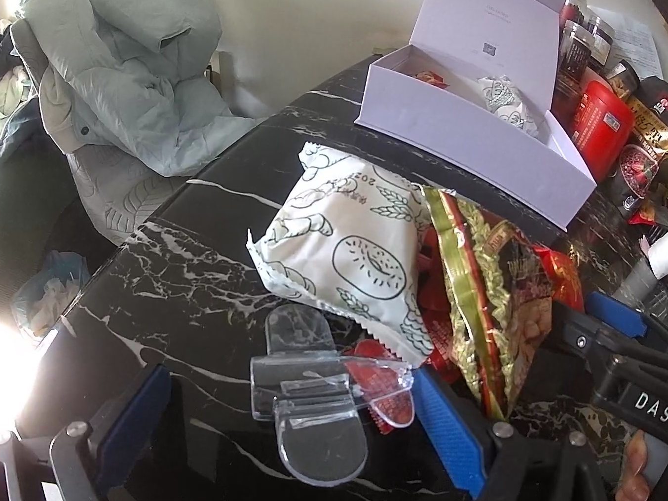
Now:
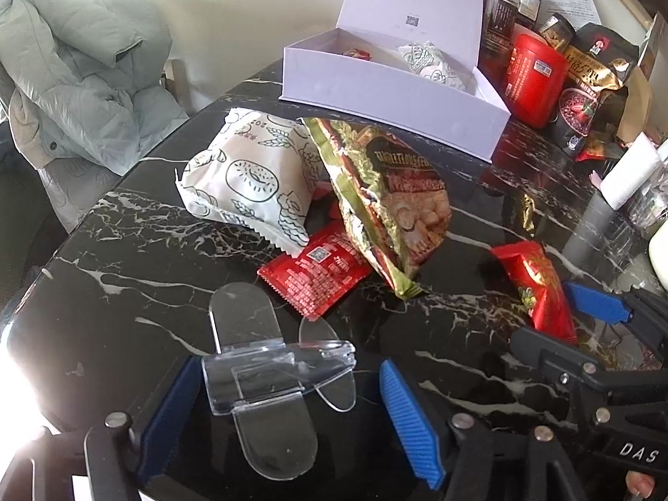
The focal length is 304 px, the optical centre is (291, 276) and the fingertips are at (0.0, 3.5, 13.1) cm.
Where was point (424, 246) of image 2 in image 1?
[524, 371]
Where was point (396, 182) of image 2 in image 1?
[517, 299]
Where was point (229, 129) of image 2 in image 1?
[317, 175]
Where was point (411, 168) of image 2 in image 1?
[532, 277]
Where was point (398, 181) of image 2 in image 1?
[519, 296]
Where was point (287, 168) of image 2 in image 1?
[410, 251]
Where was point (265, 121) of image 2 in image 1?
[373, 176]
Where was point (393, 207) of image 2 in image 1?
[511, 334]
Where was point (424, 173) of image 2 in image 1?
[538, 279]
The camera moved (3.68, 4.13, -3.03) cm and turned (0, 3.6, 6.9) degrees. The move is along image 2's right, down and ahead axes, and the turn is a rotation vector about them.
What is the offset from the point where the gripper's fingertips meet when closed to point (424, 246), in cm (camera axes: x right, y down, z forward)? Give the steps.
Same point in image 1: (524, 371)
Lens distortion: too large to triangulate
Estimated depth: about 13.1 cm
Right of the camera: about 6.2 cm
Down from the camera: about -1.4 cm
Offset = (right, down, depth) - fingertips = (6.2, -1.4, 13.1) - (0.0, 3.5, 13.1) = (6.2, -4.9, 0.0) cm
Between the fingers? no
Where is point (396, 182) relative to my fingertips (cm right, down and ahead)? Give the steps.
Same point in image 1: (517, 299)
Lens distortion: too large to triangulate
Estimated depth: about 13.1 cm
Right of the camera: about 4.9 cm
Down from the camera: about -4.4 cm
Offset = (right, down, depth) - fingertips = (4.9, -4.4, 13.1) - (0.0, 3.5, 13.1) = (4.9, -7.9, 0.0) cm
Between the fingers? no
